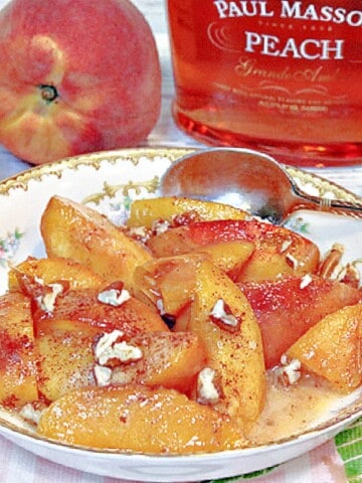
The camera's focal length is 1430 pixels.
Input: Is the cooked peach slice at 139,422 more distant from the camera than 1 meter? (Y/N)
Output: N
Input: Between the spot at pixel 4,246 and the cooked peach slice at 139,422, what's the distance in m? Leave out the unit.
Output: 0.156
Input: Guess how far the spot at pixel 150,325 is from the lens. I need it in m. Leave out the unit.
Output: 0.511
Input: Any idea how far the spot at pixel 226,351 is from the spot at pixel 150,325 in m? Leave out the unit.
Output: 0.030
Input: What's the camera depth reading for the spot at pixel 226,351 in m? Leave out the unit.
Output: 0.502
Input: Between the spot at pixel 4,246 and the spot at pixel 145,337, which is at greater depth?
Output: spot at pixel 4,246
